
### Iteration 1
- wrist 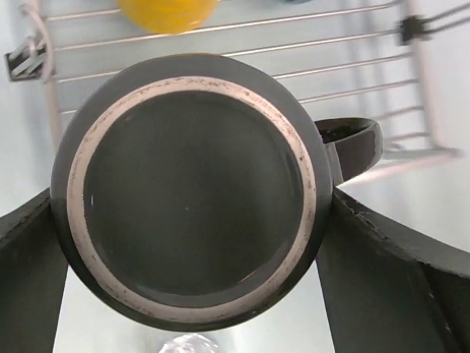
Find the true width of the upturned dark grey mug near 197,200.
about 82 mm

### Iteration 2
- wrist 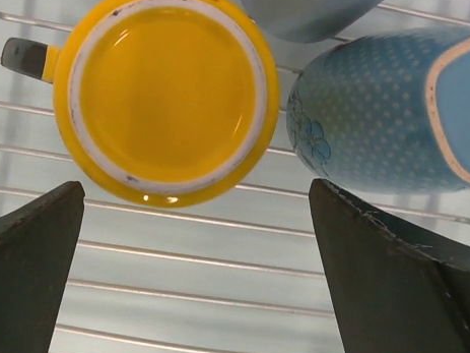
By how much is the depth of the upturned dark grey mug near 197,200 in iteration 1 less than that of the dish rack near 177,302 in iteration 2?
167 mm
